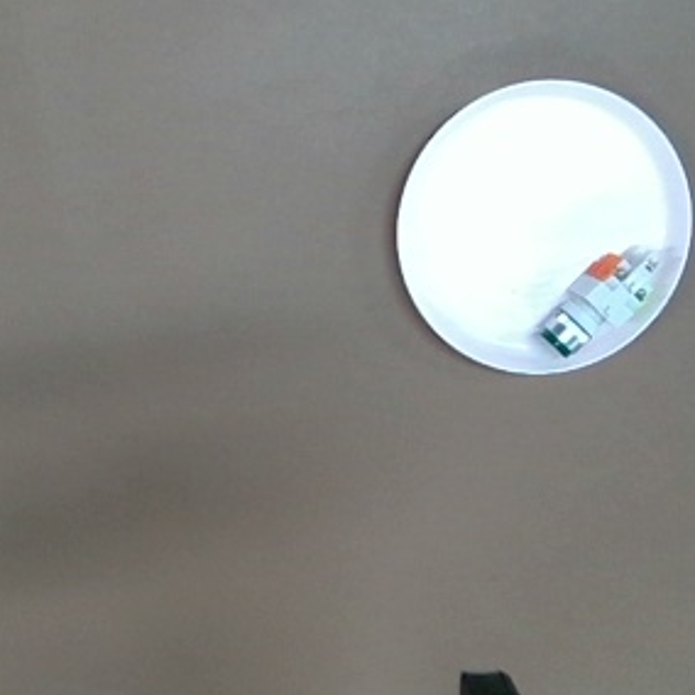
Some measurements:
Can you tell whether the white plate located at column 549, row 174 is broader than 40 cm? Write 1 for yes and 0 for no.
0
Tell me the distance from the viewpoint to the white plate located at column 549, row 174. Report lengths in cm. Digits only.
60.3
